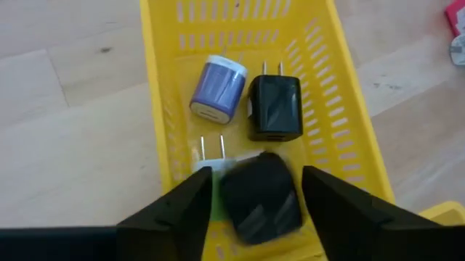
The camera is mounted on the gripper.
Prompt: Looking at this photo, what's the depth of the black plug at [276, 109] in cm? Digits only.
Response: 15.0

Prompt: please estimate depth for the purple plug at [217, 88]
I need it in cm. Digits only.
Response: 14.9

Prompt: Report the longest visible dimension of the purple plug at [217, 88]. I need it in cm. Digits only.
Response: 4.2

Prompt: Estimate the true distance between the black plug at [276, 109] and the purple plug at [217, 88]. I need it in cm. Digits only.
Response: 3.9

Prompt: The purple plug at [217, 88] — how wide is it in reality in cm? Digits only.
Response: 2.8

